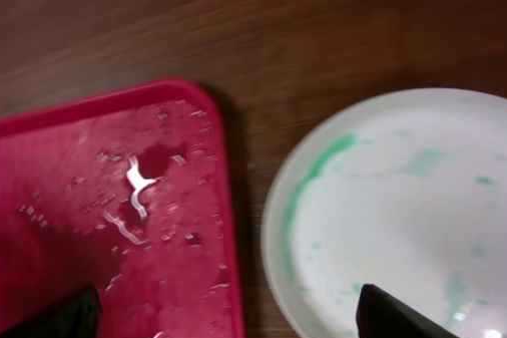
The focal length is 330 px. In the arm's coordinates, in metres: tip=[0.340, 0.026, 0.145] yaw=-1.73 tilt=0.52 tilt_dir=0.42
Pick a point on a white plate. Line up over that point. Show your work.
White plate: pixel (408, 211)
Where the gripper would land: (288, 230)
Error right in the image ~ 0.077 m
Error up in the image ~ 0.015 m
Image right, in the arm's axes = (cos(yaw), sin(yaw)) = (cos(-1.73), sin(-1.73)) = (-0.159, -0.987)
Image up, in the arm's axes = (-sin(yaw), cos(yaw)) = (0.987, -0.159)
Move = error right * image right + error up * image up = 0.077 * (-0.159, -0.987) + 0.015 * (0.987, -0.159) = (0.003, -0.078) m
Target = tip + move = (0.340, 0.026) + (0.003, -0.078) = (0.343, -0.052) m
Length of the move = sqrt(0.003**2 + (-0.078)**2) = 0.078 m
Lined up before moving (within 0.02 m)? 0.078 >= 0.02, so no
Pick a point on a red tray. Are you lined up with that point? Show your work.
Red tray: pixel (69, 195)
Where the gripper would land: (288, 230)
Error right in the image ~ -0.209 m
Error up in the image ~ 0.019 m
Image right, in the arm's axes = (cos(yaw), sin(yaw)) = (cos(-1.73), sin(-1.73)) = (-0.159, -0.987)
Image up, in the arm's axes = (-sin(yaw), cos(yaw)) = (0.987, -0.159)
Move = error right * image right + error up * image up = -0.209 * (-0.159, -0.987) + 0.019 * (0.987, -0.159) = (0.052, 0.203) m
Target = tip + move = (0.340, 0.026) + (0.052, 0.203) = (0.392, 0.229) m
Length of the move = sqrt(0.052**2 + 0.203**2) = 0.210 m
Lined up (within 0.02 m)? 0.210 >= 0.02, so no
